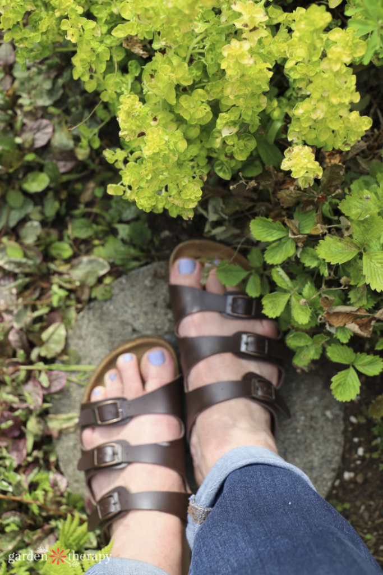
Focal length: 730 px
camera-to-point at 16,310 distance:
33.7 inches
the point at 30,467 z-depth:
33.2 inches
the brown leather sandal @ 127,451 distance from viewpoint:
32.4 inches
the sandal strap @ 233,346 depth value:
32.0 inches
